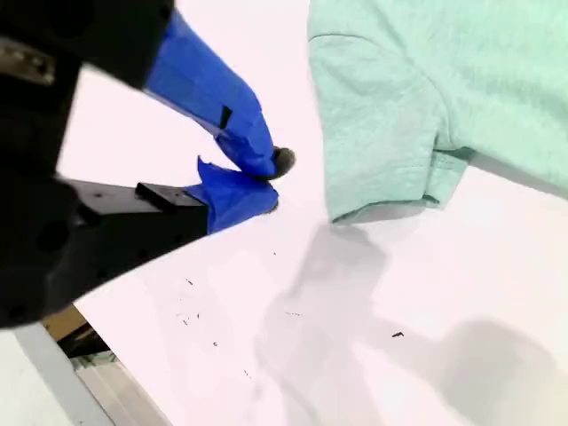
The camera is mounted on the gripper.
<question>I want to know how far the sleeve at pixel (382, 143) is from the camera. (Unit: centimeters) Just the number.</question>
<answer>14.2</answer>
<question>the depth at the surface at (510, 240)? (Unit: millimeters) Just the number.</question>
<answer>123</answer>
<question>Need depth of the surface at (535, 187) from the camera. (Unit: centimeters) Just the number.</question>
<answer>11.9</answer>
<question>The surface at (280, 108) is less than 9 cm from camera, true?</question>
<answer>No.</answer>
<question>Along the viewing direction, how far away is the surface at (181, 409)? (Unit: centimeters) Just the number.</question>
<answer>21.3</answer>
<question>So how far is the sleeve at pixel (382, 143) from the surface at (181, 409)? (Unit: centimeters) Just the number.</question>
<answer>19.4</answer>
